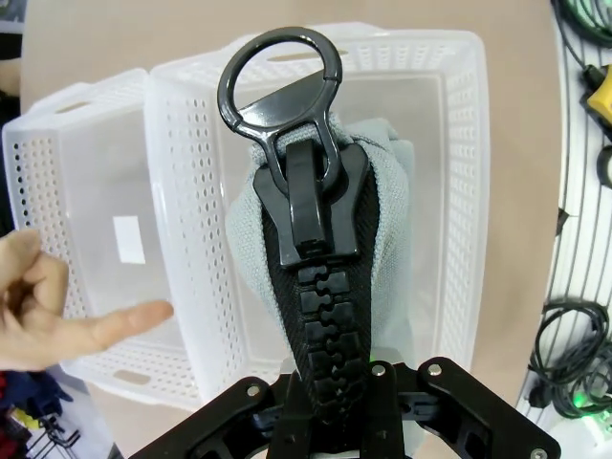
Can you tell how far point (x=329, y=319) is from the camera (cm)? 8.9 centimetres
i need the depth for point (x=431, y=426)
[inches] 3.9 inches
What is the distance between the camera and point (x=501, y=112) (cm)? 23.2 centimetres
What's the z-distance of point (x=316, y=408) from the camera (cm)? 8.7 centimetres
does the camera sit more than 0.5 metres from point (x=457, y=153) no
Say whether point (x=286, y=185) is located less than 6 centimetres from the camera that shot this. no
